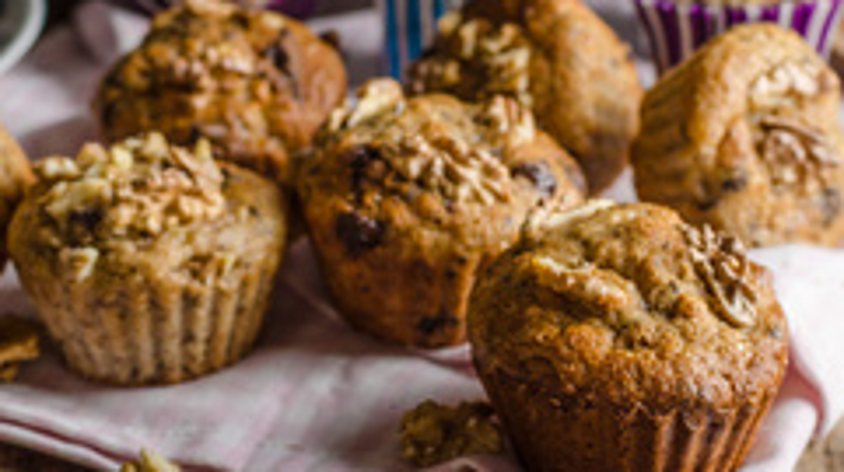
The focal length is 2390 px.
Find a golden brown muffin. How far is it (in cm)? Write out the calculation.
Pixel: (628, 351)
Edges: (471, 316), (779, 386)
Size in pixels = sqrt((779 - 471)^2 + (386 - 316)^2) = 316 px
Physical size: about 7.0 cm
Depth = focal length * physical size / size in pixels = 2390 * 7.0 / 316 = 52.9 cm
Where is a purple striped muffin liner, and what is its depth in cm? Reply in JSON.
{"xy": [716, 19], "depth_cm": 67.0}
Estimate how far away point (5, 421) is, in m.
0.57
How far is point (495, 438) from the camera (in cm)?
54.8
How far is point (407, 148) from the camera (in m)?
0.58
